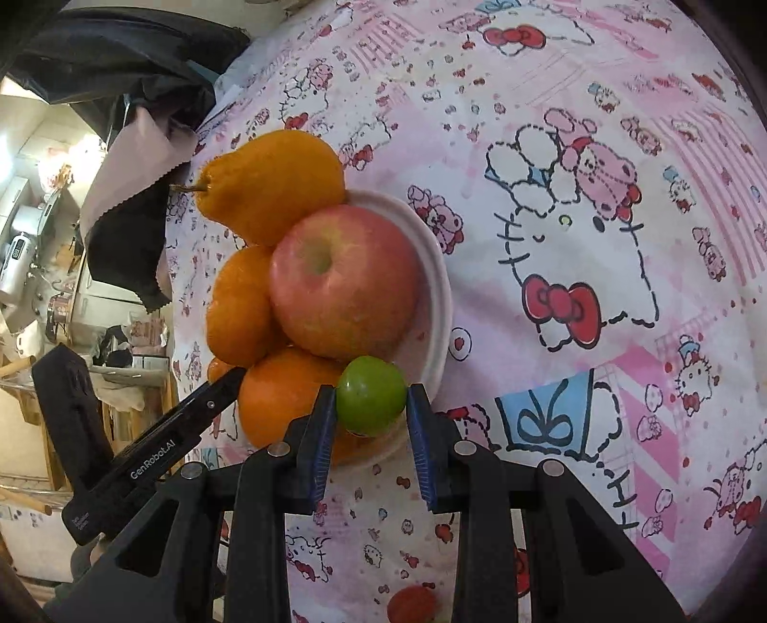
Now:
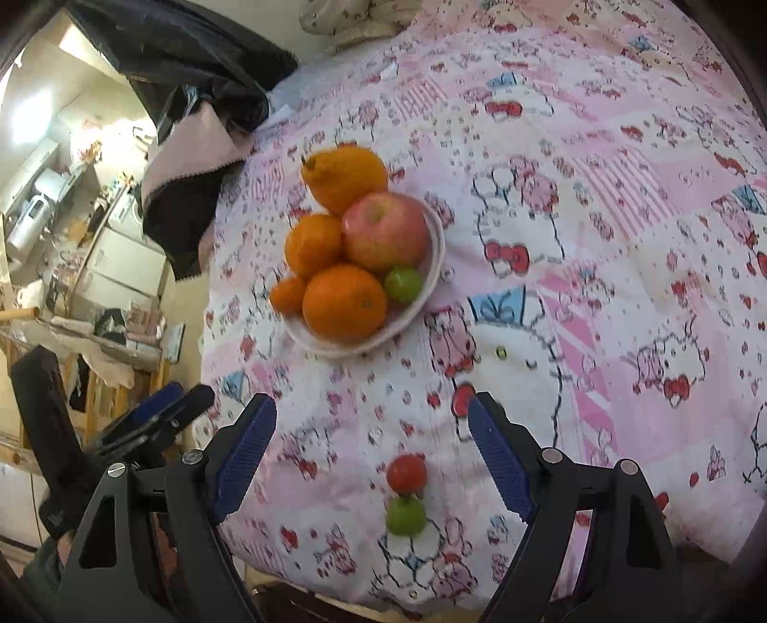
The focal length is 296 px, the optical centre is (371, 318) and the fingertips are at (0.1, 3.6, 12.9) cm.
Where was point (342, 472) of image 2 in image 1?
[341, 585]
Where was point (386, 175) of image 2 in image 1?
[339, 166]
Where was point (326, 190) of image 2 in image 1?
[236, 218]
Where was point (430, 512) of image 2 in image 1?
out of view
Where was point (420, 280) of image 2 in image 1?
[408, 371]
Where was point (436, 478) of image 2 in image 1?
[449, 605]
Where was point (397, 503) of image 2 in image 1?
out of view
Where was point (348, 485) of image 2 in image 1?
[350, 595]
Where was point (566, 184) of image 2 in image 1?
[651, 166]
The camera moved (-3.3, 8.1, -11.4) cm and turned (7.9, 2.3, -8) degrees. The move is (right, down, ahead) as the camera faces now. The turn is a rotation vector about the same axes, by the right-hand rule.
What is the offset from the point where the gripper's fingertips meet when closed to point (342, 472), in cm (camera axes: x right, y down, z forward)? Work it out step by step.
Match in image 1: (341, 585)
Lens distortion: too large to triangulate
Depth by eye ~ 24.3 cm
Right of the camera ~ -2.6 cm
Down from the camera ~ 14.0 cm
From the fingertips = (right, down, depth) - fingertips = (-2.6, 14.0, 24.3) - (0.1, 3.6, 12.9) = (-2.7, 10.4, 11.4) cm
If I closed now, would that point be between the fingertips? no
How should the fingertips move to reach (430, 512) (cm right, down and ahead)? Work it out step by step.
Match in image 1: out of view, so can't triangulate
Depth by eye ~ 19.5 cm
Right of the camera ~ 4.7 cm
Down from the camera ~ 15.3 cm
From the fingertips = (right, down, depth) - fingertips = (4.7, 15.3, 19.5) - (0.1, 3.6, 12.9) = (4.6, 11.7, 6.6) cm
If I closed now, would that point be between the fingertips? no
